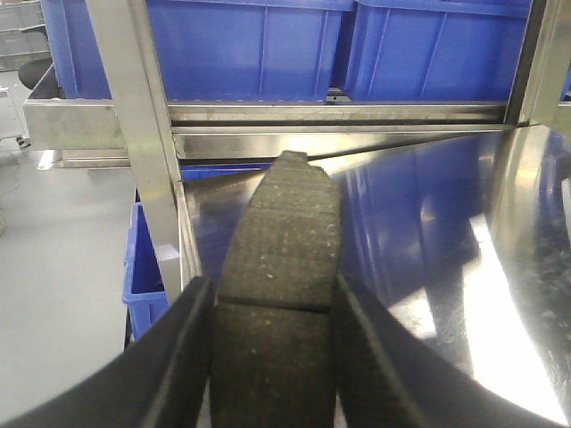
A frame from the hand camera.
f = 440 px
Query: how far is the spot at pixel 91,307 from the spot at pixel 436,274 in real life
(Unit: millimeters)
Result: Roughly 1384 mm.
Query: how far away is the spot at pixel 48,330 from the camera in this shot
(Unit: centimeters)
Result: Its depth is about 146 cm.
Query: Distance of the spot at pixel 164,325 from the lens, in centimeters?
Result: Looks like 9 cm.
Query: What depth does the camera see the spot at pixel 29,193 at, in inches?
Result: About 89 in from the camera.
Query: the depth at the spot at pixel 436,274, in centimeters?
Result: Looks like 45 cm.
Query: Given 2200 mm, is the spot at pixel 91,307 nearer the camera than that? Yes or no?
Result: Yes
